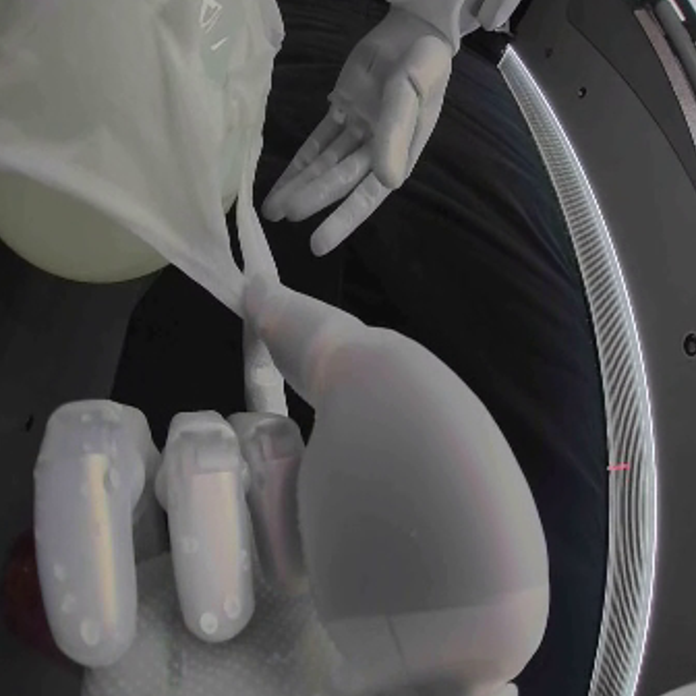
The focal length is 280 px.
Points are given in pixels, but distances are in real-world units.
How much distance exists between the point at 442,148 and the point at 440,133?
0.093 meters

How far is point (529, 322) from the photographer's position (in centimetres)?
89.7

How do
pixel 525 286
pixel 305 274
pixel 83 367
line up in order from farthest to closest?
pixel 525 286
pixel 305 274
pixel 83 367

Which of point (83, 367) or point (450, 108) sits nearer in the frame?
point (83, 367)

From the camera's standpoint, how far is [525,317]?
895mm

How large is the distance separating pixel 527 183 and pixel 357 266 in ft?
3.817

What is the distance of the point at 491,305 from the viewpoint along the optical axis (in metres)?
0.858

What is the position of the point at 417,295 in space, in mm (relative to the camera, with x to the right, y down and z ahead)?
(194, -119, 770)

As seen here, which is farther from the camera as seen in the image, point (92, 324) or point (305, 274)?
point (305, 274)

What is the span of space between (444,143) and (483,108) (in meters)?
0.672

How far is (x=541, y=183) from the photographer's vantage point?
130.2cm

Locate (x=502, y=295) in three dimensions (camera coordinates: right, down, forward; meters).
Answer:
(0.535, -0.155, 0.892)

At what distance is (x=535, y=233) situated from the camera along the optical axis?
1.101 m

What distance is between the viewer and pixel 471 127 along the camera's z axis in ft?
4.098

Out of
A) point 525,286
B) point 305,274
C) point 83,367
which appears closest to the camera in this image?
point 83,367

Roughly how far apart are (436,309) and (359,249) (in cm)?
25.2

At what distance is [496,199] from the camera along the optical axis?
42.42 inches

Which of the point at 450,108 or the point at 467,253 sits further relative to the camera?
the point at 450,108

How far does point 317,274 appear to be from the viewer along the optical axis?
68.7 centimetres

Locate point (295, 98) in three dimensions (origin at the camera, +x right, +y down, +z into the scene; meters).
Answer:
(-0.189, -0.807, 0.952)

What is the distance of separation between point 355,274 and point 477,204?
2.181 feet

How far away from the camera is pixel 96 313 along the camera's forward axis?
0.201 m

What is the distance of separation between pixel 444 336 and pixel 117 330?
0.730 meters
